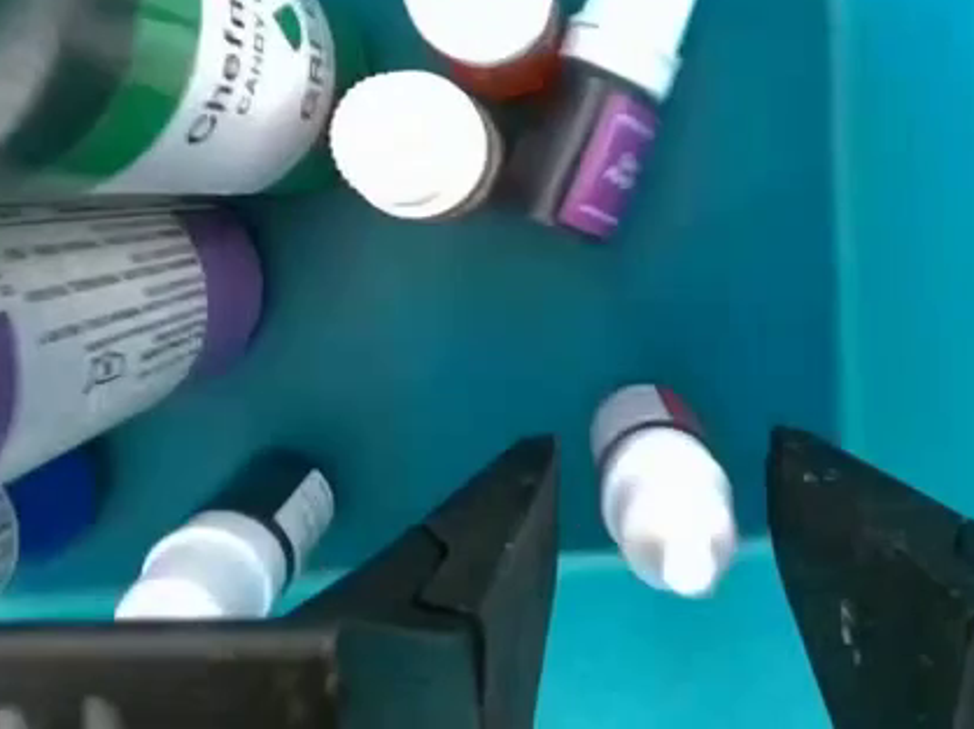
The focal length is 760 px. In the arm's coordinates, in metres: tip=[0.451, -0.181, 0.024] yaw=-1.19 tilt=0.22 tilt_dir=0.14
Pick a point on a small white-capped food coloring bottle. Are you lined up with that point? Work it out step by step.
Small white-capped food coloring bottle: pixel (660, 499)
Spot straight below the gripper: (656, 450)
Offset right in the image ≈ -0.003 m
Offset up in the image ≈ 0.001 m
Image right, in the arm's axes = (cos(yaw), sin(yaw)) = (cos(-1.19), sin(-1.19)) = (0.372, -0.928)
Image up, in the arm's axes = (-sin(yaw), cos(yaw)) = (0.928, 0.372)
Move = offset right × image right + offset up × image up = -0.003 × (0.372, -0.928) + 0.001 × (0.928, 0.372) = (0.000, 0.003) m
Goal = tip + move = (0.451, -0.181) + (0.000, 0.003) = (0.451, -0.178) m
Length of the move = √(0.000² + 0.003²) = 0.003 m
Lined up (within 0.02 m)? 0.003 < 0.02, so yes
